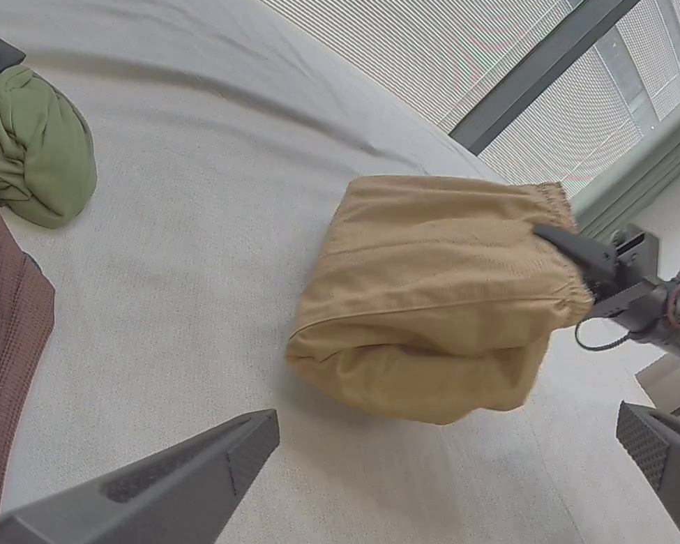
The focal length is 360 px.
What's the depth of the spot at pixel (172, 367) in this frame, in cm?

23.7cm

From the camera's point of view, is the spot at pixel (451, 530) or the spot at pixel (267, 140) farther away?

the spot at pixel (267, 140)

Work out how far the spot at pixel (621, 54) is from the camera's viewpoint. I need it in cm.

103.7cm

Figure out the depth difference between the spot at pixel (612, 32) and the closer spot at pixel (567, 512)
I need it in cm.

64.4cm

